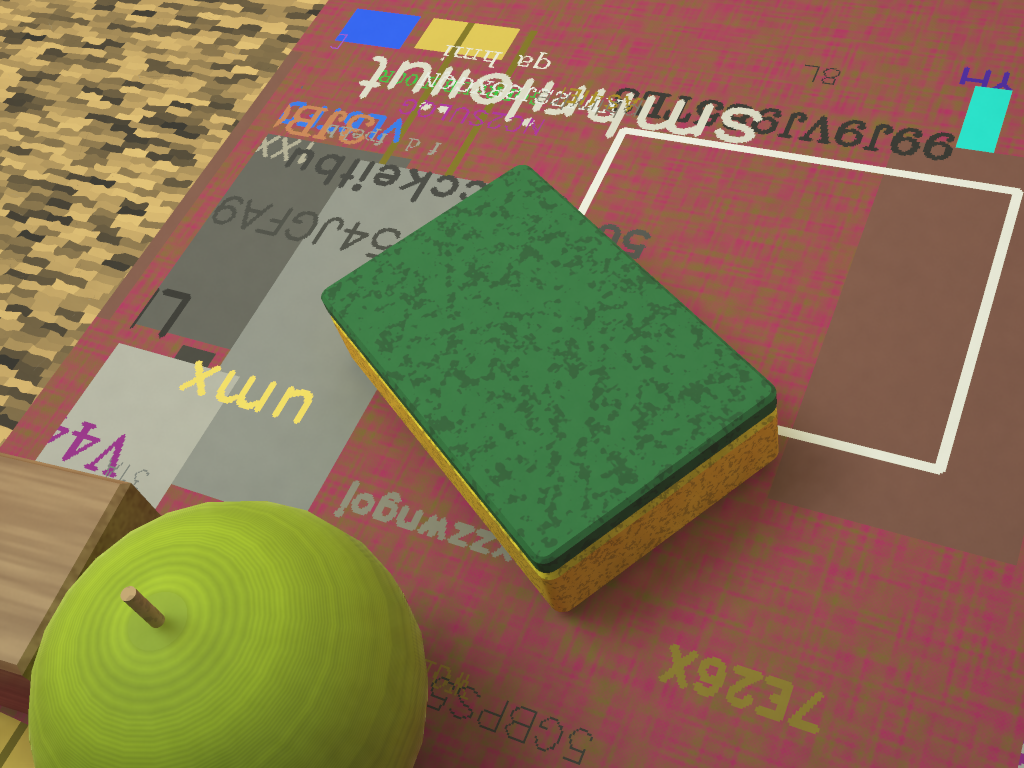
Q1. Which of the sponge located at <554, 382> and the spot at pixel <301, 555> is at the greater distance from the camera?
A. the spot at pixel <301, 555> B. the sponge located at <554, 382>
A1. B

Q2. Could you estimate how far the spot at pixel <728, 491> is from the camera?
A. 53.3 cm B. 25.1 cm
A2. B

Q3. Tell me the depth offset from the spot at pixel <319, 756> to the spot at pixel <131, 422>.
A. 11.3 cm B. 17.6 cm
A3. A

